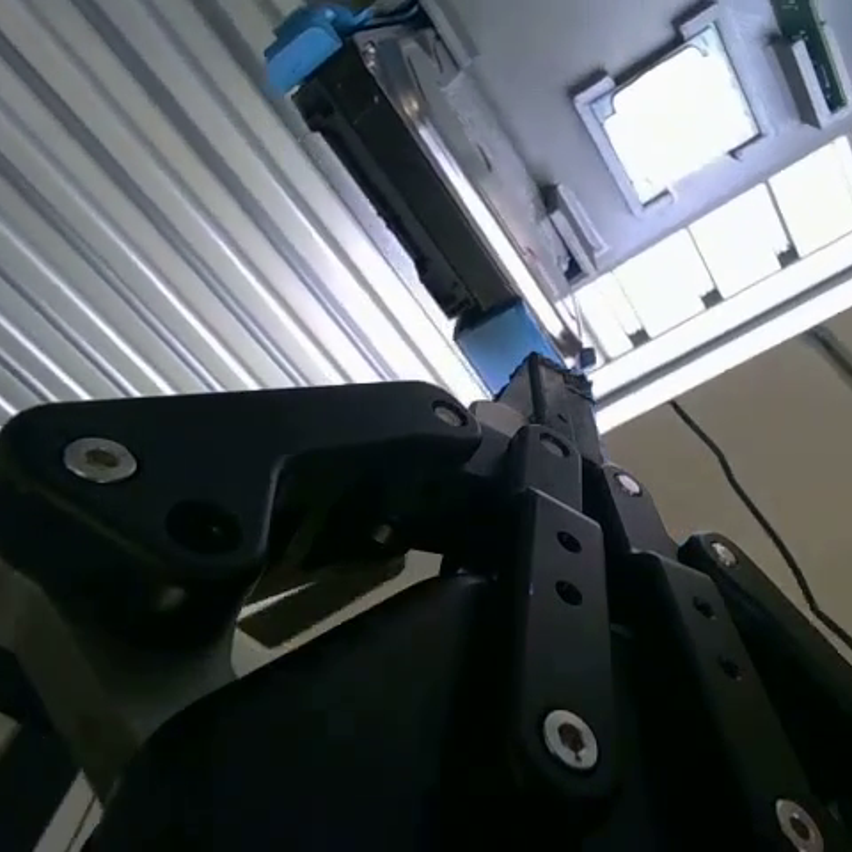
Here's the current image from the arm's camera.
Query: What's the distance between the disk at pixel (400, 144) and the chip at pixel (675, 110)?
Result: 15.9 cm
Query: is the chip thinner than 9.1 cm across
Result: yes
